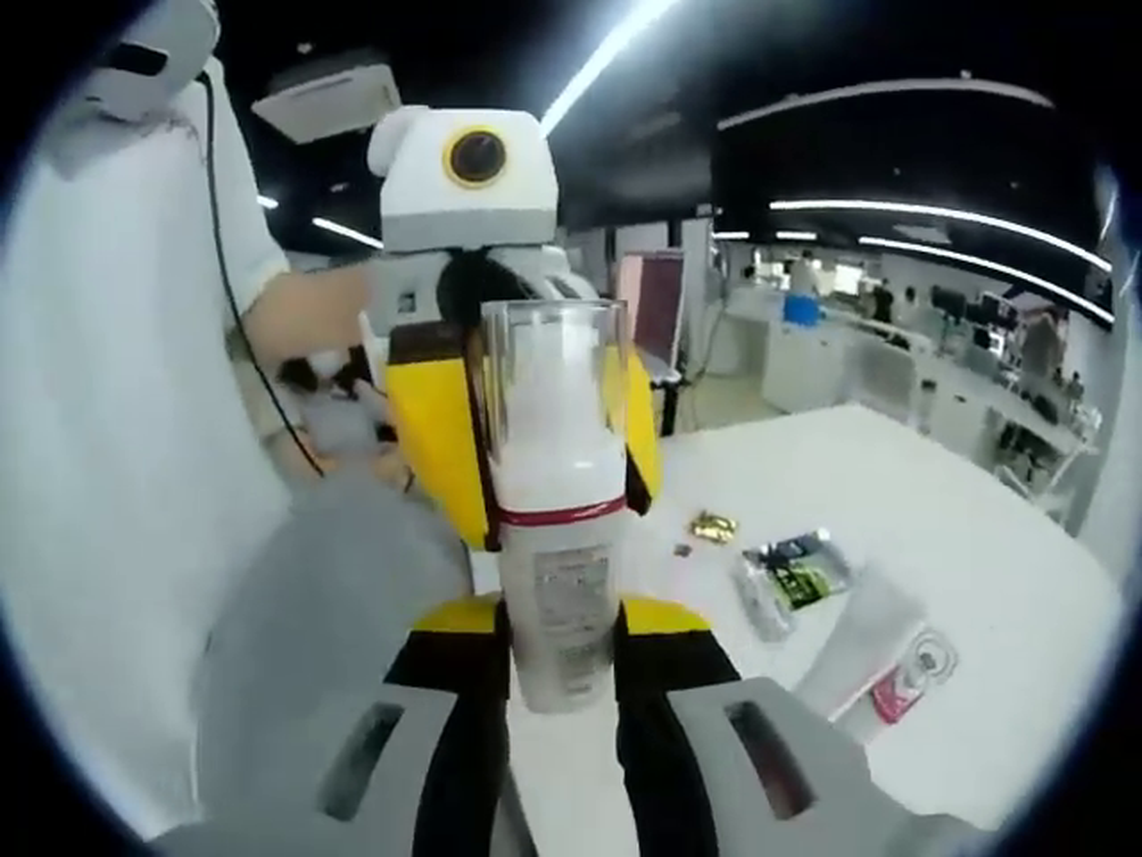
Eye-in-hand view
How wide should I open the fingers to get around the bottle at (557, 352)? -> approximately 26 mm
